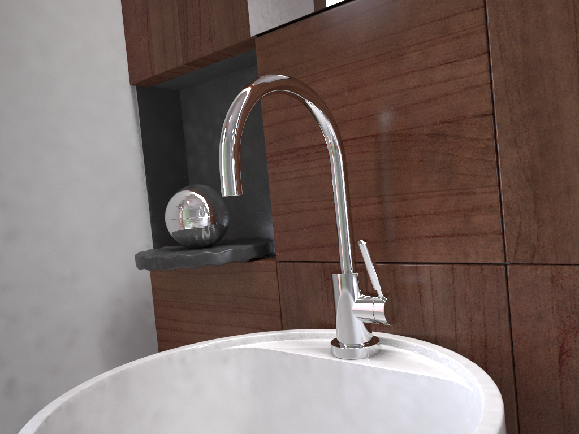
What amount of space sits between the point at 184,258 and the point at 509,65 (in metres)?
0.47

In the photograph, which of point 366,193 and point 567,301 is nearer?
point 567,301

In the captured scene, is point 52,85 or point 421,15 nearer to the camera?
point 421,15

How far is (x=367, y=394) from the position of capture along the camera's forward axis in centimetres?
54

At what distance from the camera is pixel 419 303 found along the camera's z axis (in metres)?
0.58

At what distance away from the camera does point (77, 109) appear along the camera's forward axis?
830 mm

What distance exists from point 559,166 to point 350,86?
25 cm

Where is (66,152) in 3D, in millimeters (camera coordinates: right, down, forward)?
(-361, -104, 812)

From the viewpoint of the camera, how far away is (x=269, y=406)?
2.09ft

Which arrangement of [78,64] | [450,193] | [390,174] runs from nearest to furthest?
1. [450,193]
2. [390,174]
3. [78,64]

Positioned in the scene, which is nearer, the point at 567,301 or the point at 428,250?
the point at 567,301

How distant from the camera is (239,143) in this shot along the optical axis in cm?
44

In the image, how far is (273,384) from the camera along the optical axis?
628 millimetres

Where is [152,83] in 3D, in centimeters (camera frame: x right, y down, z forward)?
(-25, -24, 91)

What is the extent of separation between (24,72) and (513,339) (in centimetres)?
77

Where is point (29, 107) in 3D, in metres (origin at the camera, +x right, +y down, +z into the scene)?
(-0.40, -0.17, 0.77)

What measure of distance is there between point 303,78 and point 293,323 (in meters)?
0.34

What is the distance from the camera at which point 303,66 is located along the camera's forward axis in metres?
0.65

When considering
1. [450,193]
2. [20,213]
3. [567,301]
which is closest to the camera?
[567,301]

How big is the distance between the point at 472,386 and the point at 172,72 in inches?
26.3

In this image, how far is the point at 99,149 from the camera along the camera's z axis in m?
0.86

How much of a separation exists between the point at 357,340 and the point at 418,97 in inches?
11.0

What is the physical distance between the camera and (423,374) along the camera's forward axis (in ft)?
1.63
